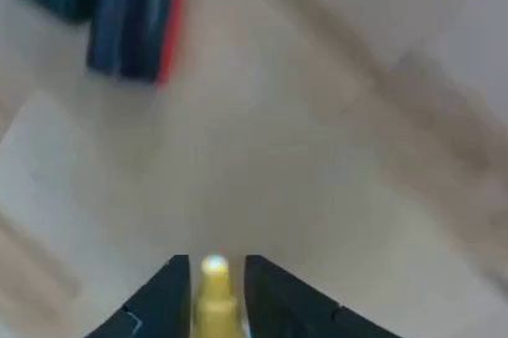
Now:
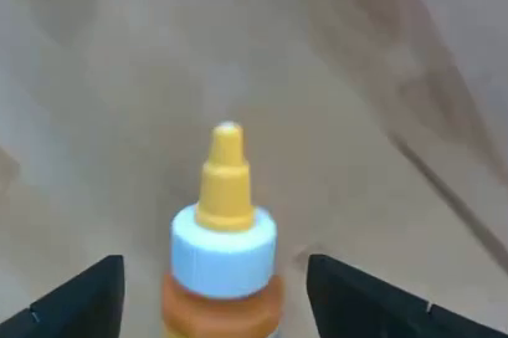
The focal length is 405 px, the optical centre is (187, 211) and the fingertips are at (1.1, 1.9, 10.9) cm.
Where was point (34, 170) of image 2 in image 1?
[95, 291]
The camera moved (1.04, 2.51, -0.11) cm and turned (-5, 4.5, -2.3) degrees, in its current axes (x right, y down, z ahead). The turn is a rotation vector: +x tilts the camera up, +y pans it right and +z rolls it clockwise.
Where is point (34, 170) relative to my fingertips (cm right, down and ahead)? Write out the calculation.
In image 1: (95, 291)
Lens distortion: small
Without the rotation = (95, 291) rotated by (5, -4.5, 2.3) degrees = (60, 252)
Shift in y = 252 − 170 = 82 px
Pixels from centre = 252 − 211 = 41 px
Depth = (focal length × move down − pixels from centre × move ahead) ÷ shift = (405 × 2.51 − 41 × (-0.11)) ÷ 82 = (1016.55 − (-4.51)) ÷ 82 = 1021.06 ÷ 82 = 12.5 cm
Right of the camera = (x − centre x) × depth ÷ focal length = (34 − 187) × 12.5 ÷ 405 = -4.7 cm
Down from the camera = (y − centre y) × depth ÷ focal length = (170 − 211) × 12.5 ÷ 405 = -1.3 cm
Offset = (right, down, depth) − fingertips = (-4.7, -1.3, 12.5) − (1.1, 1.9, 10.9) = (-5.8, -3.2, 1.6) cm
Between the fingers? no
